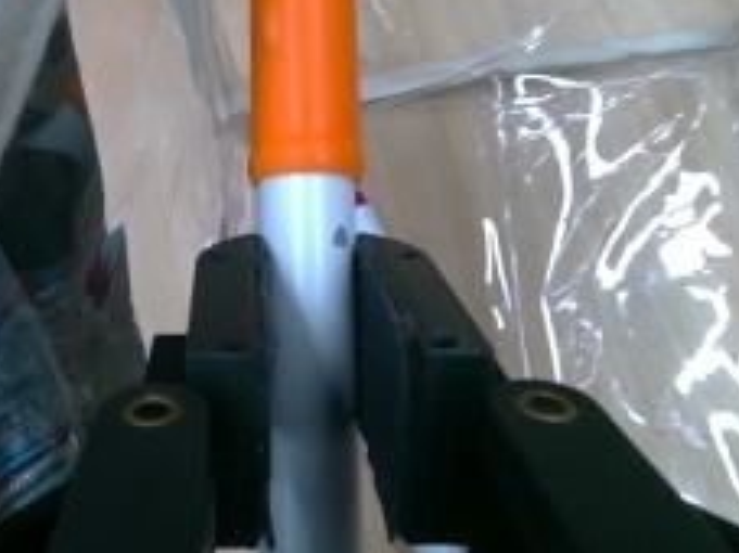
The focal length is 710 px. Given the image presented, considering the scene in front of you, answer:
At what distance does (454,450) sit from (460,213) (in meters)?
0.207

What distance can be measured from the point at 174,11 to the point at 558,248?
0.180m

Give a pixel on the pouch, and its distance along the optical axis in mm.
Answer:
(616, 148), 285 mm

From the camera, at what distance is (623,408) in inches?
10.77

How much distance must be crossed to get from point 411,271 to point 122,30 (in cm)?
24.1

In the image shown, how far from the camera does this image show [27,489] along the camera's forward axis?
0.924 ft

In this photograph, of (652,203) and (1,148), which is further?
(652,203)

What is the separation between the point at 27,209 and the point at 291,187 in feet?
0.916

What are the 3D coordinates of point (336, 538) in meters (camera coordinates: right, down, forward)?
(-0.005, 0.034, 0.094)

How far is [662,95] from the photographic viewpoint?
28.9 cm

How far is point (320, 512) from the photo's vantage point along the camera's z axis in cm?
9.3

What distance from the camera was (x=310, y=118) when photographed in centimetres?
10.1

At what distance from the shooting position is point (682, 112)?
28.8 centimetres

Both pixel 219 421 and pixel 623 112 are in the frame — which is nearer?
pixel 219 421

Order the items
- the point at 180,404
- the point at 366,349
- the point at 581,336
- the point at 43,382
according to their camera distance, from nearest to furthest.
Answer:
1. the point at 180,404
2. the point at 366,349
3. the point at 581,336
4. the point at 43,382

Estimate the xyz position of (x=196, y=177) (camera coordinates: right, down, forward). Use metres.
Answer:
(-0.069, -0.040, 0.276)

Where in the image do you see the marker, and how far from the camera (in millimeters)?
(307, 99), 102 millimeters

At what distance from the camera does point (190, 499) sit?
2.25 inches

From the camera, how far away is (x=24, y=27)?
0.071 meters
